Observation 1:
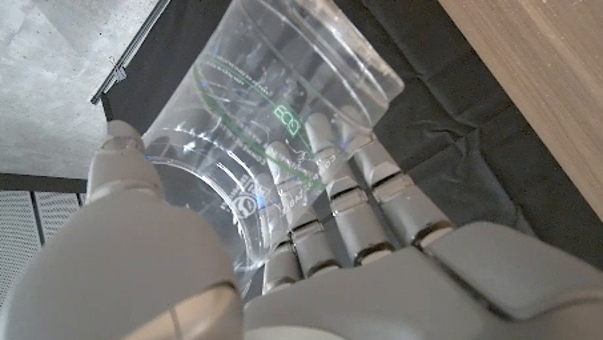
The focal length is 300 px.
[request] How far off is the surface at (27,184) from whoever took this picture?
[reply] 123 cm
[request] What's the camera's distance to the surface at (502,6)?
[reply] 38 cm
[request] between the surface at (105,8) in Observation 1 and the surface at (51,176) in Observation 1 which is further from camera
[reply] the surface at (51,176) in Observation 1
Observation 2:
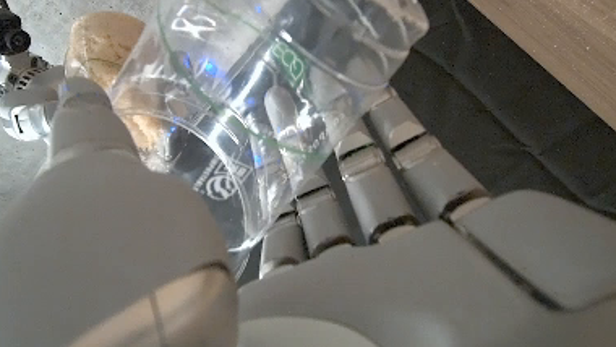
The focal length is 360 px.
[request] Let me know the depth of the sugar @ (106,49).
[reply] 22 cm
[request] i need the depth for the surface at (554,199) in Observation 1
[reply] 45 cm
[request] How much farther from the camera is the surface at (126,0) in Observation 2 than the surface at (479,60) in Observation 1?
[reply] 36 cm
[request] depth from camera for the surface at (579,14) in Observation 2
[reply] 37 cm
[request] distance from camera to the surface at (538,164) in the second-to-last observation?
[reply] 46 cm
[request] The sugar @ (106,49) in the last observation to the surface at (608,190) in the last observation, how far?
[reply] 55 cm
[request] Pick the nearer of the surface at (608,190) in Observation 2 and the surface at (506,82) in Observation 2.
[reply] the surface at (608,190) in Observation 2
